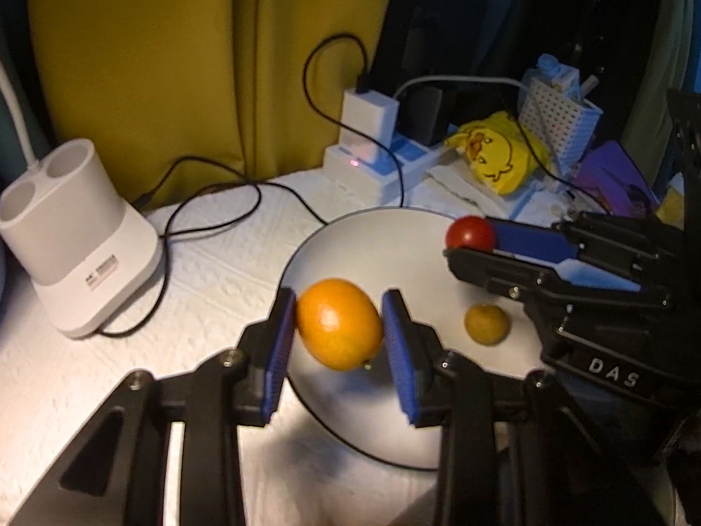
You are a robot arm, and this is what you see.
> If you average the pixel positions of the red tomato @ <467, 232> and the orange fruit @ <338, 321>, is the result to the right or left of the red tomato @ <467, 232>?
left
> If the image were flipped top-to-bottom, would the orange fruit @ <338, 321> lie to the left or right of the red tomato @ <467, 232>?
left
